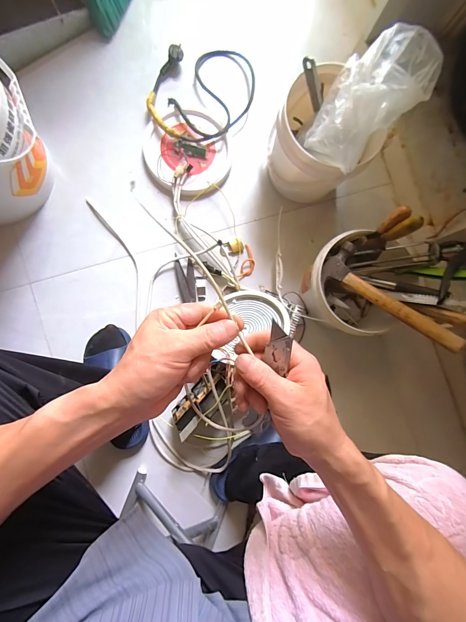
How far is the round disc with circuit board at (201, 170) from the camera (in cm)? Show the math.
Edge pixels: (189, 108), (189, 198)
True size ≈ 23.0 cm
Size in the image = 198 - 108 = 90 px
Focal length ≈ 300 px
Distance = focal length * true size / size in the image = 300 * 23.0 / 90 = 76.7 cm
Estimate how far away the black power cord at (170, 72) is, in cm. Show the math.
Edge pixels: (202, 54), (202, 155)
True size ≈ 26.3 cm
Size in the image = 155 - 54 = 101 px
Distance = focal length * true size / size in the image = 300 * 26.3 / 101 = 78.1 cm
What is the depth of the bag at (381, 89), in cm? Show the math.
Edge pixels: (309, 153), (432, 35)
True size ≈ 34.1 cm
Size in the image = sqrt((432 - 309)^2 + (153 - 35)^2) = 170 px
Distance = focal length * true size / size in the image = 300 * 34.1 / 170 = 60.2 cm
